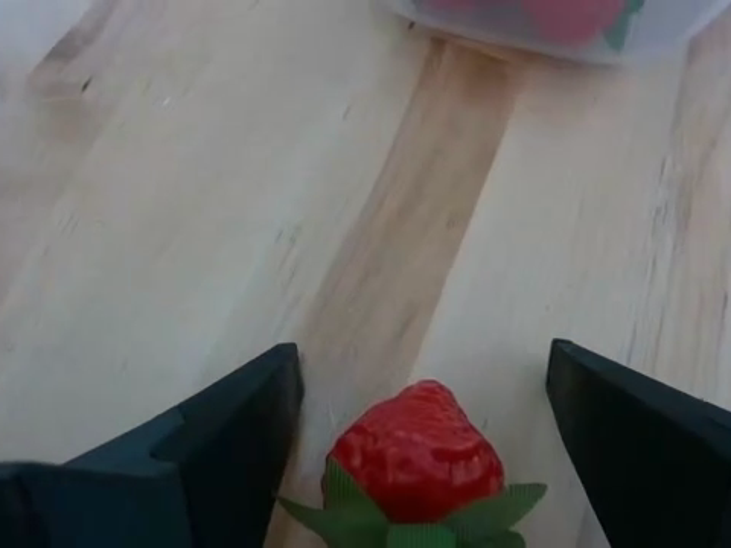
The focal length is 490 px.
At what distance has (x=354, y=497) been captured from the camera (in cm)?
7.2

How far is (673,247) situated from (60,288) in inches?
5.67

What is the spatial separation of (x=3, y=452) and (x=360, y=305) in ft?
0.252

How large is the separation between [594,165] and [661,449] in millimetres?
81

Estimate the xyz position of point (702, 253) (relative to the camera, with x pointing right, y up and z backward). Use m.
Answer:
(0.083, 0.005, -0.119)

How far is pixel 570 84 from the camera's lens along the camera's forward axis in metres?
0.136

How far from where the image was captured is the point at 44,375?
10.3 centimetres

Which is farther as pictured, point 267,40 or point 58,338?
point 267,40

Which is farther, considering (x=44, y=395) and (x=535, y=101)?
(x=535, y=101)

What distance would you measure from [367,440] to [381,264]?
0.048 metres

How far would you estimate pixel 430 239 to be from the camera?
117 mm

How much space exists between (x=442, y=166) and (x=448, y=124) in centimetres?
1.3

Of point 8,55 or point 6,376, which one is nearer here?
point 6,376

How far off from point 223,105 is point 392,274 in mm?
63

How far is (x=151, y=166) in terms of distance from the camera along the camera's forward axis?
0.398 feet

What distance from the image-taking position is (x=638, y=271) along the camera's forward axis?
0.381 feet

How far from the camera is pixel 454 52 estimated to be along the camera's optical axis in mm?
139

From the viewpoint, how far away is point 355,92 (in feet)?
0.433

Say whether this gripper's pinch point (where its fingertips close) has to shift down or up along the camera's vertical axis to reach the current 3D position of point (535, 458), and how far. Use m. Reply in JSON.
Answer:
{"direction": "down", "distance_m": 0.018}

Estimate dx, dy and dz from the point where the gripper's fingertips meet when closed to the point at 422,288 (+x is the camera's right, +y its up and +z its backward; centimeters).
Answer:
(0.1, 1.7, -0.3)

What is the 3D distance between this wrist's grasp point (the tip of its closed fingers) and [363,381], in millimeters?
13

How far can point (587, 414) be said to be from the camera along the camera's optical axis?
0.286 ft

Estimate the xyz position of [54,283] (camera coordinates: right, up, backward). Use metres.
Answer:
(-0.069, -0.002, -0.110)

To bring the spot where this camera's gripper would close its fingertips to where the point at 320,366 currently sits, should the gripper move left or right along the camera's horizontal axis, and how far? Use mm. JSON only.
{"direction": "left", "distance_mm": 21}

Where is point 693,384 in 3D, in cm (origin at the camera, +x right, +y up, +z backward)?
(7.3, -2.4, -10.7)
